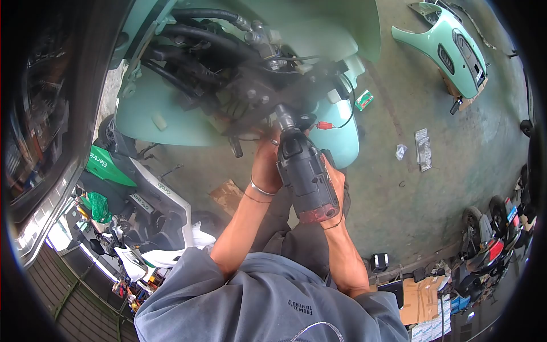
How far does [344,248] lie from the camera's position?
29.8 centimetres

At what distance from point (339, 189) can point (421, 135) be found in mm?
1175

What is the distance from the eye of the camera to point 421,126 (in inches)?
34.79

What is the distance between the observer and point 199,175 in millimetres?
1564

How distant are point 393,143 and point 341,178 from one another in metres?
1.041

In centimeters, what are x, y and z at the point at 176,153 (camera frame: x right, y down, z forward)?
(-93.8, -15.4, 149.6)

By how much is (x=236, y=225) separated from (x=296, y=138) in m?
0.221

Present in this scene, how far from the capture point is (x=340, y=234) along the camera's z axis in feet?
0.942

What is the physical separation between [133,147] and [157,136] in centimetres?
138.4

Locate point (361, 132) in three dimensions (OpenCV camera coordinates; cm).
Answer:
(55.6, -23.7, 100.2)

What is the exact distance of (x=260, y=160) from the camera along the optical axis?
11.76 inches

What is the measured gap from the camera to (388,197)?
1222mm

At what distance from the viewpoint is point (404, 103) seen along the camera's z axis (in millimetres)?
842

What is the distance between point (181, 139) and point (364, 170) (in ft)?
3.952

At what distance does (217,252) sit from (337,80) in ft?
1.310

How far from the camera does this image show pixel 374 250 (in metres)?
1.635

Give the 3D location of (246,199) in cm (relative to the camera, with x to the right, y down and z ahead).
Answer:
(-5.4, 5.8, 33.3)

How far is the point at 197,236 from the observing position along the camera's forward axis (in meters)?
1.383
